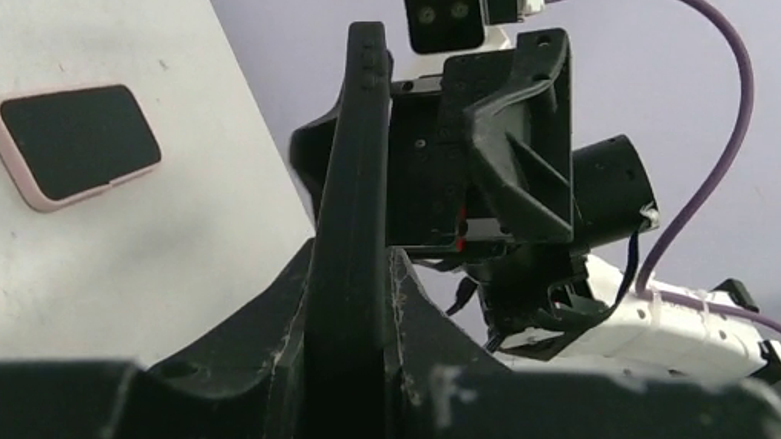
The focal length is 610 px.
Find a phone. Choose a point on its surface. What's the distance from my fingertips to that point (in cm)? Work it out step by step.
Where the fingertips would meet: at (358, 257), depth ≈ 14.9 cm
Phone: at (74, 141), depth ≈ 41.0 cm
Ahead = object depth - fingertip depth = 41.0 - 14.9 = 26.1 cm
Right of the fingertips ≈ -20.3 cm
Down from the fingertips ≈ -4.9 cm
Straight-line distance = √(ahead² + right² + down²) = √(26.1² + (-20.3)² + (-4.9)²) = 33.4 cm
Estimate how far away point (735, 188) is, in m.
0.778
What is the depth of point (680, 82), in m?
0.752
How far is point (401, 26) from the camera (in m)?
0.767
